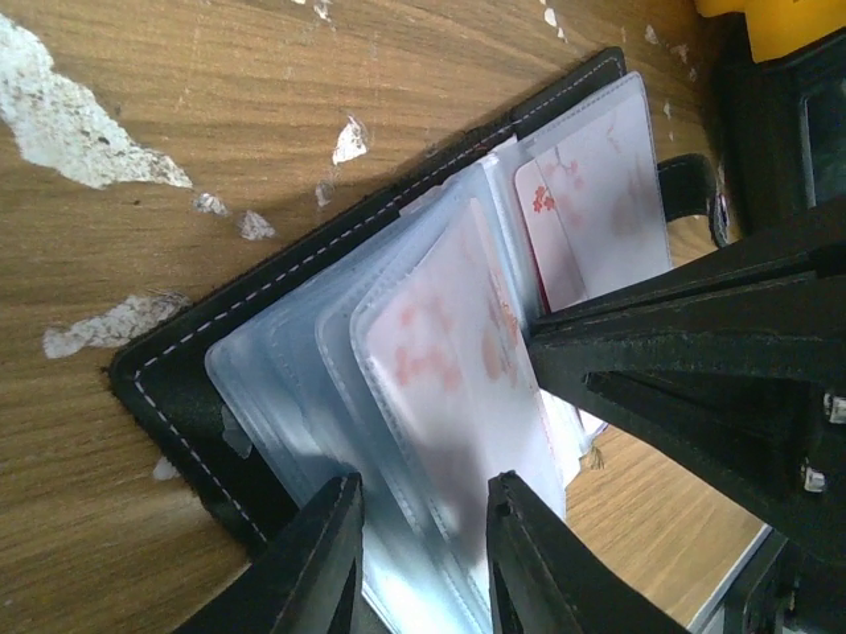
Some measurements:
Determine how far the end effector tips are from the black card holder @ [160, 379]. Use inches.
2.0 inches
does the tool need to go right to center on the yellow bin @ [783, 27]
yep
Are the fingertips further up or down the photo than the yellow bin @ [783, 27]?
down
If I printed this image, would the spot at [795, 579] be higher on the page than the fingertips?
nope
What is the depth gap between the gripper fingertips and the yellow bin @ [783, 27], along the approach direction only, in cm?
10.8 centimetres
